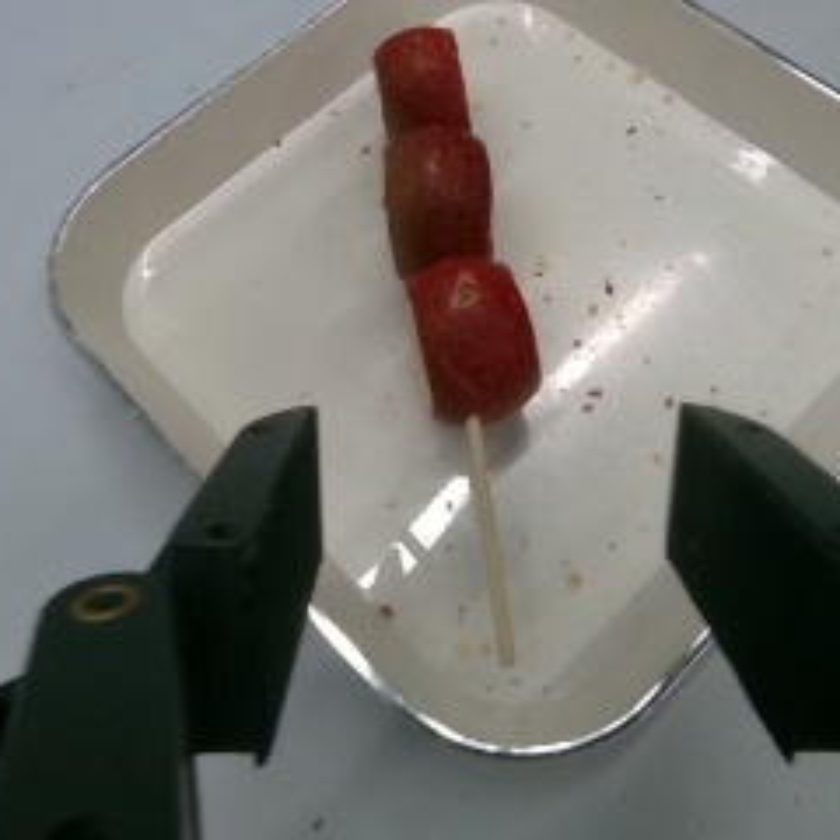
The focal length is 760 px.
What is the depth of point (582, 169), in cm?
17.5
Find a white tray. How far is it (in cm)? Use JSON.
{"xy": [747, 246], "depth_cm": 16.5}
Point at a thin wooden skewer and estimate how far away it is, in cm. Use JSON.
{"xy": [474, 428], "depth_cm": 14.2}
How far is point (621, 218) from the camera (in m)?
0.169
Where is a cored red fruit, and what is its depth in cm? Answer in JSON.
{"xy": [474, 334], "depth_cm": 13.5}
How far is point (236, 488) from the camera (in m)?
0.079
